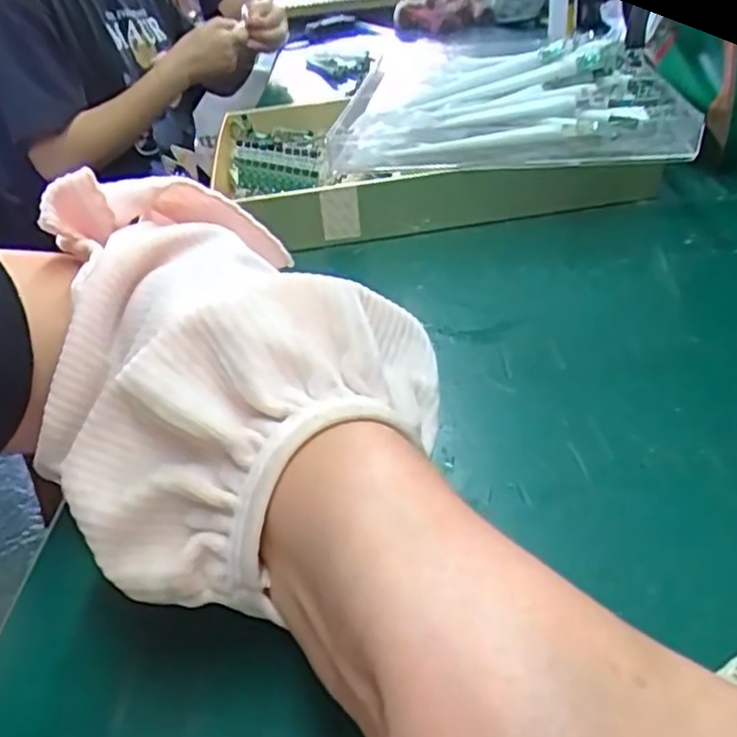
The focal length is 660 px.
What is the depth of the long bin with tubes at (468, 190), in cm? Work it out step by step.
Edges: (213, 187), (702, 115)
Actual size ≈ 36.9 cm
Apparent size = √((702 - 213)² + (187 - 115)²) = 494 px
Distance = focal length · actual size / apparent size = 660 · 36.9 / 494 = 49.3 cm
